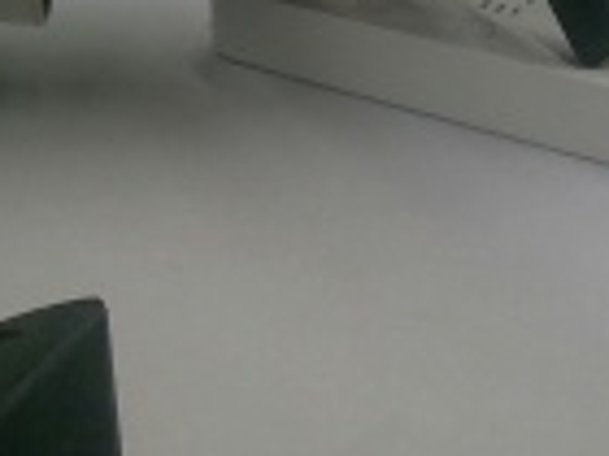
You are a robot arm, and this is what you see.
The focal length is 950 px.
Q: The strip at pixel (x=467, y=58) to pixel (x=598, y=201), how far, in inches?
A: 2.8 inches
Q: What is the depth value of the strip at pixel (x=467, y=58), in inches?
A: 13.2 inches
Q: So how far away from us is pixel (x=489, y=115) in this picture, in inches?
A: 13.5 inches
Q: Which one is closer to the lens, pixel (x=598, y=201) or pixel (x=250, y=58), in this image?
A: Pixel (x=598, y=201)
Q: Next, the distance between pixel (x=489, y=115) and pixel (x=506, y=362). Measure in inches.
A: 4.8 inches
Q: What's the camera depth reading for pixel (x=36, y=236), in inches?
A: 11.9 inches
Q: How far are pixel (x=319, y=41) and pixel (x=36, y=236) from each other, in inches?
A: 5.2 inches
